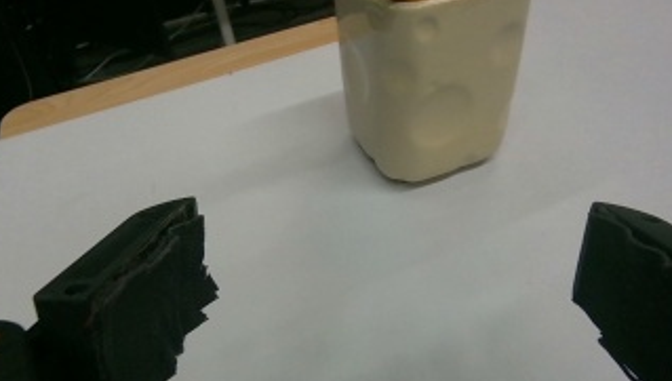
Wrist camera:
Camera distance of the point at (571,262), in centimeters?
21.9 cm
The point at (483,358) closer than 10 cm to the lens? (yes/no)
no
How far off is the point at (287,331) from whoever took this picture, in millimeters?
208 mm
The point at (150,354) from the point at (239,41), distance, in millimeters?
1909 mm
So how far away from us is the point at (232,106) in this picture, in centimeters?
35.8 cm
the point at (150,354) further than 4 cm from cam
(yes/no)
yes
